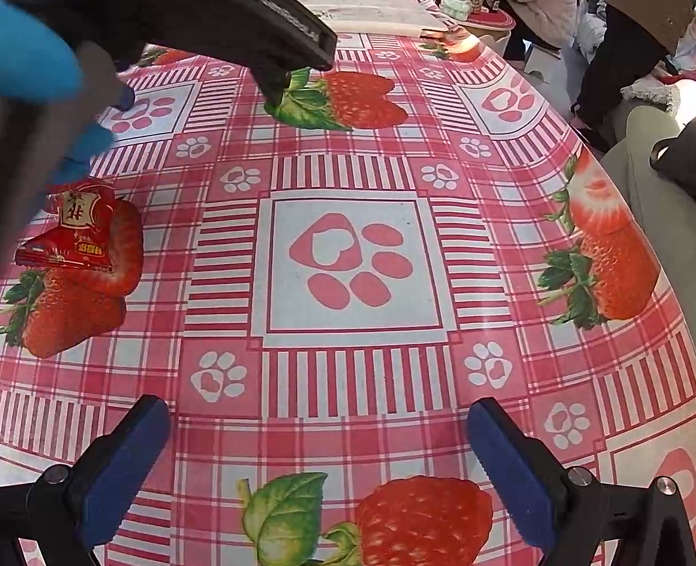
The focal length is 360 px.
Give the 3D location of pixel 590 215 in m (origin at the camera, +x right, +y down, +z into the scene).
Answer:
(0.116, -0.033, 0.140)

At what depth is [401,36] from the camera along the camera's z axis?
273 mm

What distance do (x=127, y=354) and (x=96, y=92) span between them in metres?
0.095

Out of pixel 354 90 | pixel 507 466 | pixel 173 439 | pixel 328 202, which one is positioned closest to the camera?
pixel 507 466

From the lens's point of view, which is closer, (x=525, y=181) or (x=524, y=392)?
(x=524, y=392)

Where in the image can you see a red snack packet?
(73, 234)

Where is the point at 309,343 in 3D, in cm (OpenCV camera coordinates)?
(-1.3, 2.1, 12.2)

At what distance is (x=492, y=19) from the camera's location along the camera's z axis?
3.264 feet

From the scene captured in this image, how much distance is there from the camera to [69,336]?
11.2 cm

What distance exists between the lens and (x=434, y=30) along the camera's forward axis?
268 mm

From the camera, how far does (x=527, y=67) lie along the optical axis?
5.009ft

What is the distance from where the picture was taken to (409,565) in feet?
0.271

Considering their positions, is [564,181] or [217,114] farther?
[217,114]

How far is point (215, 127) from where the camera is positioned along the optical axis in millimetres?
178

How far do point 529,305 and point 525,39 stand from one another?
2.039 m

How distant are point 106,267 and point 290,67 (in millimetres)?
119

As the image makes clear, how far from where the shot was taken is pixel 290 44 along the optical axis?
0.112 metres

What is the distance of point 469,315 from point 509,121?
14.3 centimetres
